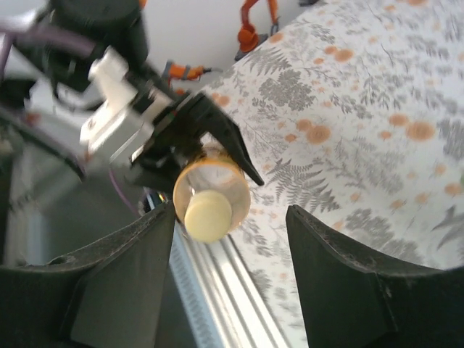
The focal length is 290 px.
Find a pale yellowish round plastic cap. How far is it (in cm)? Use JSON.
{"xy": [208, 215], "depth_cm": 18.0}
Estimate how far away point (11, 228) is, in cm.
86.1
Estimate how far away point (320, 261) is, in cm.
9.1
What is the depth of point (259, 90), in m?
0.705
